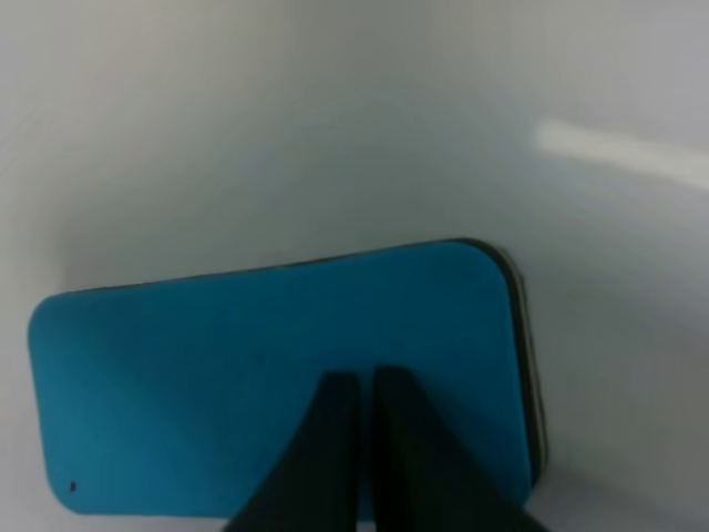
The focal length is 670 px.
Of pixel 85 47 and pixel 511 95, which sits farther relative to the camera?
pixel 85 47

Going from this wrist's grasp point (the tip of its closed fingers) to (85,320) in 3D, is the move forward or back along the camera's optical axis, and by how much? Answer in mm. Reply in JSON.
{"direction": "forward", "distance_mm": 22}

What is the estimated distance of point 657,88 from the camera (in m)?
0.102

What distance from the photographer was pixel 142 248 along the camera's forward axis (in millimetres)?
144

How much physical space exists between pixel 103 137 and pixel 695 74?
116mm

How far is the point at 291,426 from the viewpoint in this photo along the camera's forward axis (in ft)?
0.405

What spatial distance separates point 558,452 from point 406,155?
56mm

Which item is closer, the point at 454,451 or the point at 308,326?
the point at 454,451

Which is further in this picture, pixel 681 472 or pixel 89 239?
pixel 89 239

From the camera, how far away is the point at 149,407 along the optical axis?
135 millimetres

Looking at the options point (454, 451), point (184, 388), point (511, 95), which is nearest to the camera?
point (454, 451)

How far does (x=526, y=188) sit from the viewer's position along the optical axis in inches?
4.35

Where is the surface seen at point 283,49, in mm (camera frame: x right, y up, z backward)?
(-13, 42, -129)

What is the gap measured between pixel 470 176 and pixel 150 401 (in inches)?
3.03

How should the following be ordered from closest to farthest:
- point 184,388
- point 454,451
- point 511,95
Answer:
point 454,451, point 511,95, point 184,388

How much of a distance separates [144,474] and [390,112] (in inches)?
3.39

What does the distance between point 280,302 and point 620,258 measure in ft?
0.193

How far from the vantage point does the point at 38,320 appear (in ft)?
0.480

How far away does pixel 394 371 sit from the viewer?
0.116m

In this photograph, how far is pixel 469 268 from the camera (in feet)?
0.364

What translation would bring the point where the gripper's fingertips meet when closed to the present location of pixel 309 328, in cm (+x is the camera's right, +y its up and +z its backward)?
(-1.2, 2.0, -0.2)

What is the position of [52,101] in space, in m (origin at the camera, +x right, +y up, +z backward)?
(-0.069, 0.039, -0.154)

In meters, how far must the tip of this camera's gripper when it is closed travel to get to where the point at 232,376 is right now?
0.031

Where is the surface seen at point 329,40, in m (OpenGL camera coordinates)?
(-0.004, 0.043, -0.125)

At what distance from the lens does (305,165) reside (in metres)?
0.127

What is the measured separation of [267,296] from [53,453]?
6.2cm

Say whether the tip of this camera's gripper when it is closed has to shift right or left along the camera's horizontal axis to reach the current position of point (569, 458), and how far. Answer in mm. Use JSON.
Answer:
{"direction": "right", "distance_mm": 31}
